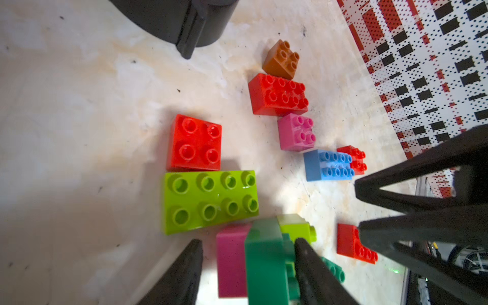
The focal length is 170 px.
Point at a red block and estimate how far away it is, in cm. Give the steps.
Pixel: (195, 137)
Edges: (169, 142), (220, 146)
Apparent size = √((220 - 169)² + (146 - 142)²) = 51 px
Real size ≈ 3.3 cm
Distance from the camera = focal length · real size / apparent size = 170 · 3.3 / 51 = 11.0 cm
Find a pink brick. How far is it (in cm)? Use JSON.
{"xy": [297, 138], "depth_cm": 16.7}
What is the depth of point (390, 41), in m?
0.41
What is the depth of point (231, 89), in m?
0.16
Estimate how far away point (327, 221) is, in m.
0.20
